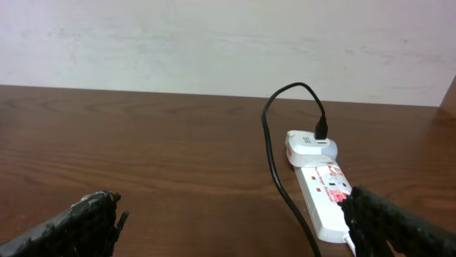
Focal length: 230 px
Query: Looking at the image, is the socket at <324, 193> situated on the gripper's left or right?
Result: right
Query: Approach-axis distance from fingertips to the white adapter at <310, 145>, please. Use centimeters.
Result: 22.3
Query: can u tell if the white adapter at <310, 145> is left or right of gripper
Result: right
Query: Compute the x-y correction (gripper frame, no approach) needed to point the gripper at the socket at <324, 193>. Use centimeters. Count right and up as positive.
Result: [12.7, -13.0]
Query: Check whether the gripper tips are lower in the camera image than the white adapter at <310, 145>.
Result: Yep.
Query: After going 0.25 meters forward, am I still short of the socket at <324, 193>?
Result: Nope.
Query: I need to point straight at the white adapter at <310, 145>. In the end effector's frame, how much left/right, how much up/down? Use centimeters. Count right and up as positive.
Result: [12.1, -9.2]
